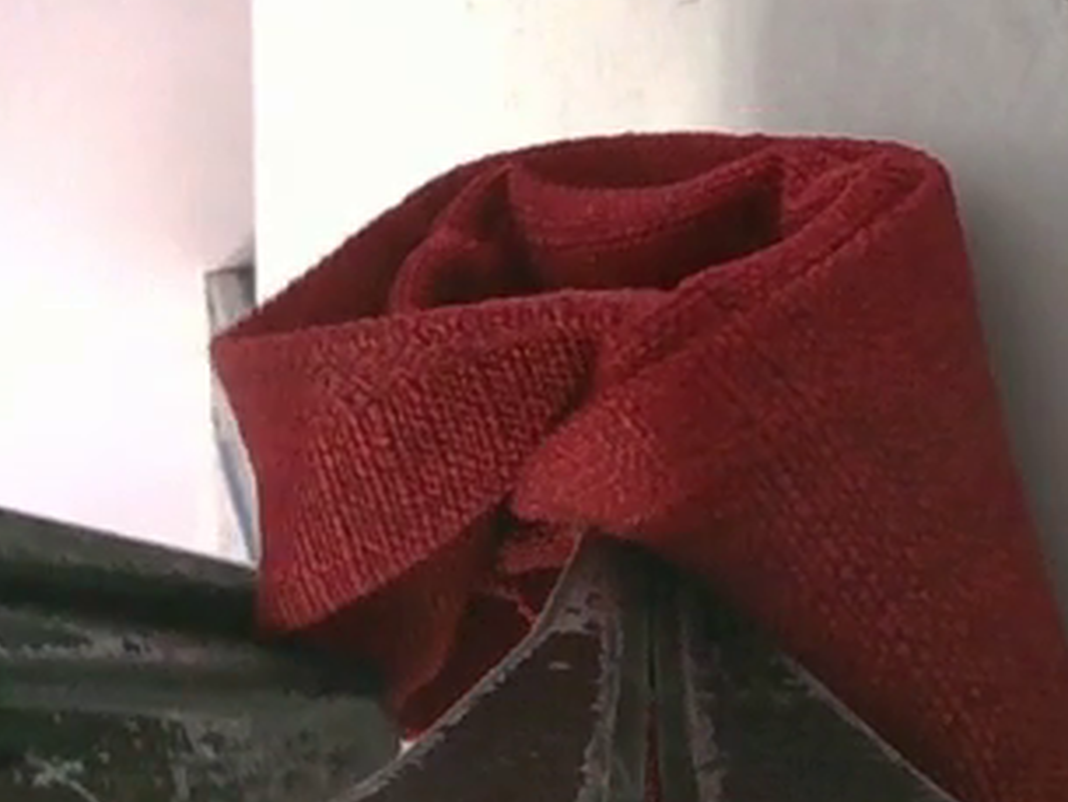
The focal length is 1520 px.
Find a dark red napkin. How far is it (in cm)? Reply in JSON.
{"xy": [642, 344], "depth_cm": 11.9}
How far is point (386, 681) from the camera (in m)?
0.14
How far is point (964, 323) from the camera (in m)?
0.12
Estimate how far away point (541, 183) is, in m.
0.14
